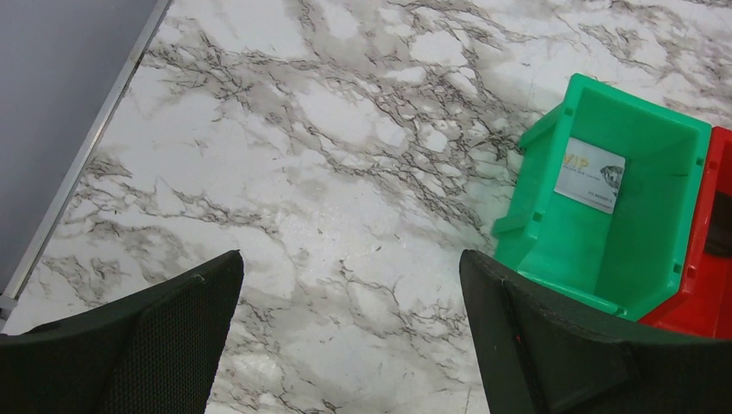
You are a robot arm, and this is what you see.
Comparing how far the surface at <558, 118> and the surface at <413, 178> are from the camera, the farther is the surface at <413, 178>.
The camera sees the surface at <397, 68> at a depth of 37.1 cm.
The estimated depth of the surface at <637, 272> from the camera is 30.2 cm.
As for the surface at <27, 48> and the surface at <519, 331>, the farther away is the surface at <27, 48>.
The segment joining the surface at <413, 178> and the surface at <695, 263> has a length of 22.6 cm.
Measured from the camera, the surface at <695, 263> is 27.5 cm away.
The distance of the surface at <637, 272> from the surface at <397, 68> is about 27.9 cm.
